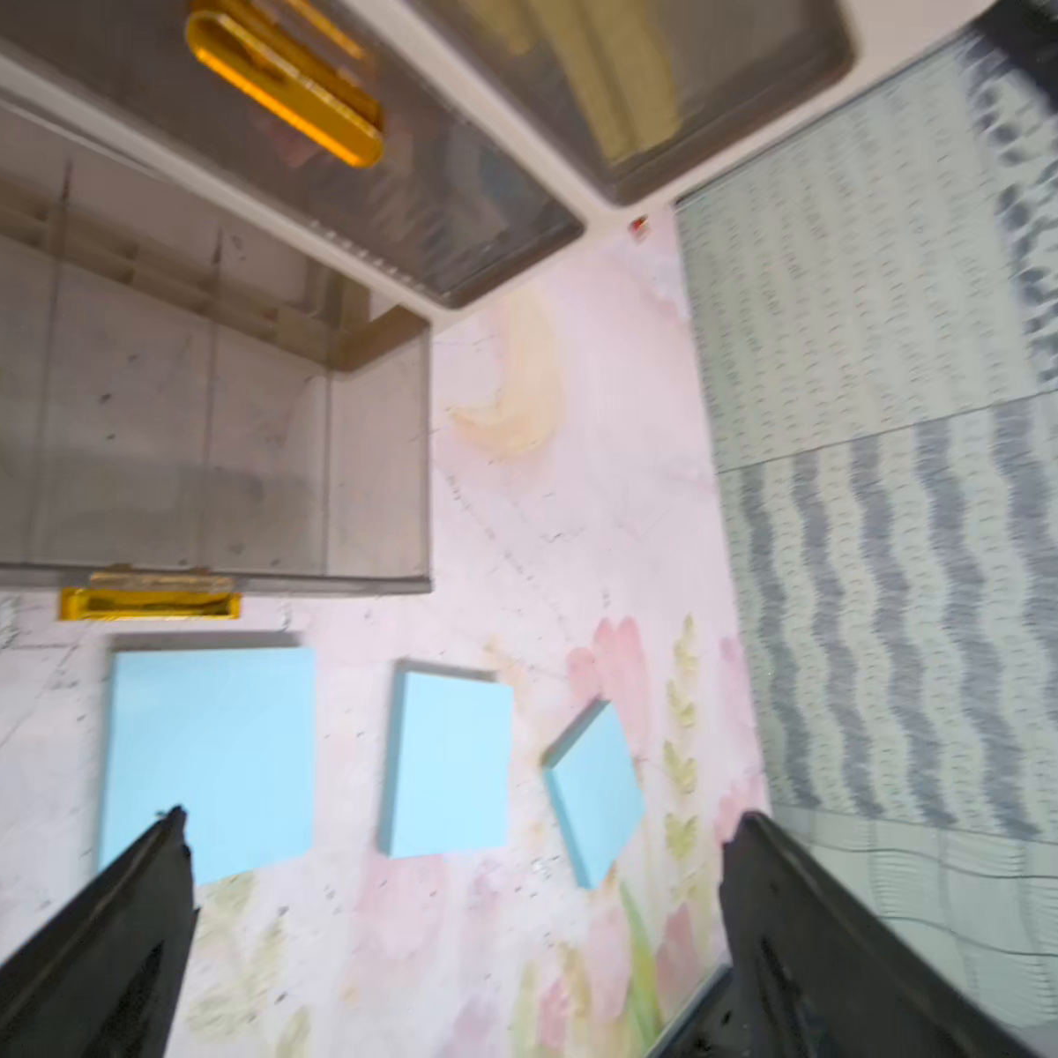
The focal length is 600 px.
need width of the light blue sticky note at (210,718)
approx. 0.076 m
Report the depth value at the light blue sticky note at (210,718).
approx. 0.224 m
